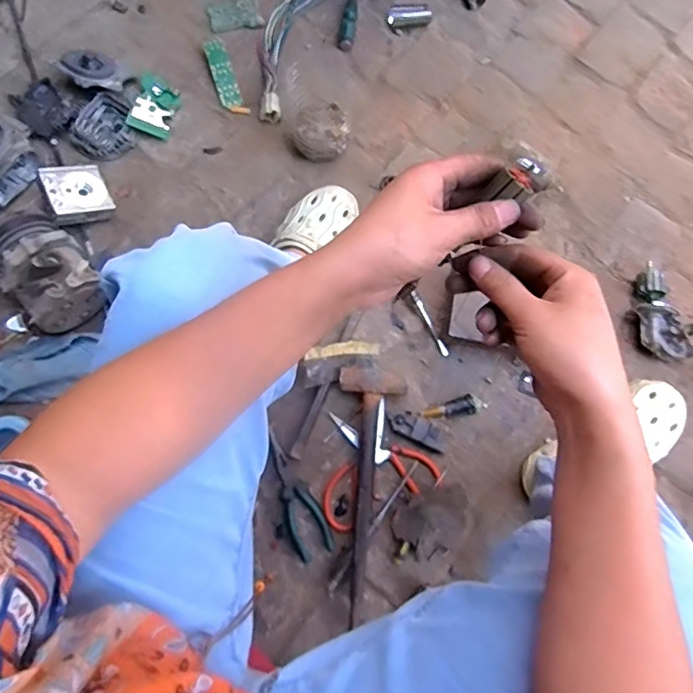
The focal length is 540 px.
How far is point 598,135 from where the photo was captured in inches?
35.68

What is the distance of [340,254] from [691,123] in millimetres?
923

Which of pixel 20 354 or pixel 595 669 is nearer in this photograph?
pixel 595 669

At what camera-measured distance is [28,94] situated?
87.3 centimetres

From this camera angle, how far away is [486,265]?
0.358 m

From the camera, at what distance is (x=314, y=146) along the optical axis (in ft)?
2.828

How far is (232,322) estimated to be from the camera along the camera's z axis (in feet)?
1.052

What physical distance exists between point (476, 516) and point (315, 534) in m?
0.238

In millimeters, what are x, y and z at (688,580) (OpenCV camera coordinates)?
(235, 160, 383)

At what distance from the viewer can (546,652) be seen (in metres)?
0.339

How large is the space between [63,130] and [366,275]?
31.24 inches

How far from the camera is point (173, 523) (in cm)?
41.0

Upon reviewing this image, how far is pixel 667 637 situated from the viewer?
0.990ft

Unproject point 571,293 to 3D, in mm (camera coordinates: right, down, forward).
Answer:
(139, -33, 333)

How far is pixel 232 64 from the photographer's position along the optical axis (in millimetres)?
902

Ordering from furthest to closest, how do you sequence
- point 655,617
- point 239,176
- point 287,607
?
point 239,176 > point 287,607 > point 655,617

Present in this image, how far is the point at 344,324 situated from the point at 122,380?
20.72 inches

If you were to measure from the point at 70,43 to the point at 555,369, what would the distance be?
3.294 ft

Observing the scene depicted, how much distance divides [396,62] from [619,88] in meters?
0.393

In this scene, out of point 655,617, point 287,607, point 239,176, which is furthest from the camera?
point 239,176

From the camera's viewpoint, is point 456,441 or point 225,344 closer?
point 225,344

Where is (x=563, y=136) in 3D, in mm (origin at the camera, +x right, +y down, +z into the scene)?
(371, -361, 904)

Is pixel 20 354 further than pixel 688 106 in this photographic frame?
No
